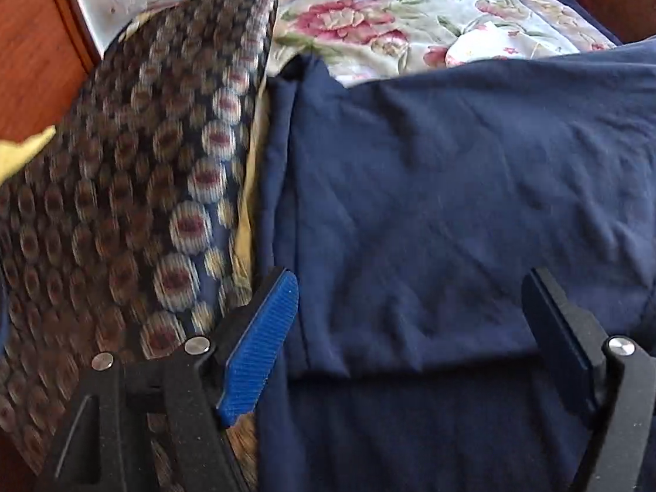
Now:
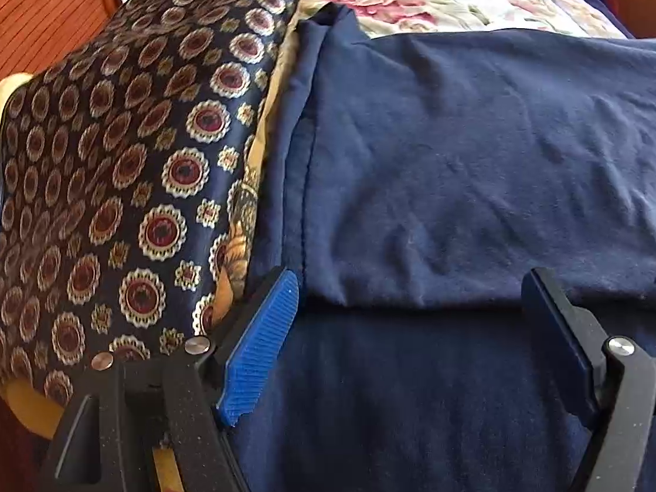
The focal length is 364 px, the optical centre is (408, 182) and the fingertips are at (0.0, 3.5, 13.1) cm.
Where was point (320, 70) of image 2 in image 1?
[294, 135]
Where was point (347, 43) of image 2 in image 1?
[319, 99]
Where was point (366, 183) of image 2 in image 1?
[353, 255]
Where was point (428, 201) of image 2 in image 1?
[414, 266]
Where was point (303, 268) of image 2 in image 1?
[305, 346]
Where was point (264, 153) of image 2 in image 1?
[250, 239]
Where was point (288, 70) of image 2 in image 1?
[263, 140]
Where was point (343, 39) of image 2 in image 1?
[314, 95]
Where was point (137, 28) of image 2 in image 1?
[108, 111]
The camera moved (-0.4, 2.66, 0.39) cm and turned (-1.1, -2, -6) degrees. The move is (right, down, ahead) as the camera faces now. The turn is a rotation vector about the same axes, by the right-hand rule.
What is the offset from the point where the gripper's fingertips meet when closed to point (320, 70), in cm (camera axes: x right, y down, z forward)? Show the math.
In image 1: (294, 135)
Lens distortion: too large to triangulate
Depth by eye ≈ 19.2 cm
Right of the camera ≈ -4.9 cm
Down from the camera ≈ -6.3 cm
Offset = (right, down, depth) - fingertips = (-4.9, -6.3, 19.2) - (0.0, 3.5, 13.1) = (-4.9, -9.8, 6.1) cm
Would closing now pinch that exact spot? no
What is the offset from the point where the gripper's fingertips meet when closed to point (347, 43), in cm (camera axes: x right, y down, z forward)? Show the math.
In image 1: (319, 99)
Lens distortion: too large to triangulate
Depth by eye ≈ 21.5 cm
Right of the camera ≈ -3.8 cm
Down from the camera ≈ -8.8 cm
Offset = (right, down, depth) - fingertips = (-3.8, -8.8, 21.5) - (0.0, 3.5, 13.1) = (-3.8, -12.3, 8.4) cm
Would closing now pinch that exact spot? no
